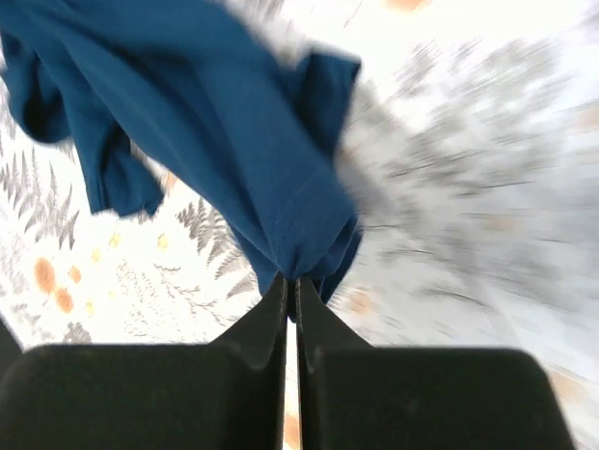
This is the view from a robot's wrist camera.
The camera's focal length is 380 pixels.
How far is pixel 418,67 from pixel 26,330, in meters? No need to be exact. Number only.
0.51
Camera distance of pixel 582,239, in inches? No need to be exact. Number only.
8
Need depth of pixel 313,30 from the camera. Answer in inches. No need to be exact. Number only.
10
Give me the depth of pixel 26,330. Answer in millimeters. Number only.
445
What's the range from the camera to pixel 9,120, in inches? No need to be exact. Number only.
16
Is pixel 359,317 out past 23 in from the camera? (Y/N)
N
